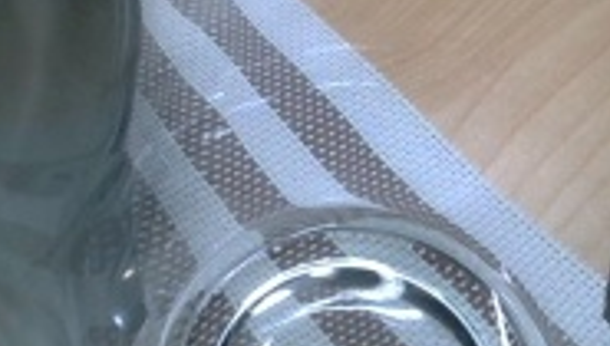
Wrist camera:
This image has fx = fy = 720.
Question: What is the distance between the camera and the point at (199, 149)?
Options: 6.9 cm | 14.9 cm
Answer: 14.9 cm

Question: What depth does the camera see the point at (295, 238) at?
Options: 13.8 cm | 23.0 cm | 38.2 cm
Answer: 13.8 cm

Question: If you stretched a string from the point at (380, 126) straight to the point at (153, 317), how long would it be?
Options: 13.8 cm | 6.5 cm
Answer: 6.5 cm

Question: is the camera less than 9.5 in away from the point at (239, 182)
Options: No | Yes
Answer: Yes

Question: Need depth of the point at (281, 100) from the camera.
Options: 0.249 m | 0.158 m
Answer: 0.158 m

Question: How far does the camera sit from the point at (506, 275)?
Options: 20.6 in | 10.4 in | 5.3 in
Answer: 5.3 in

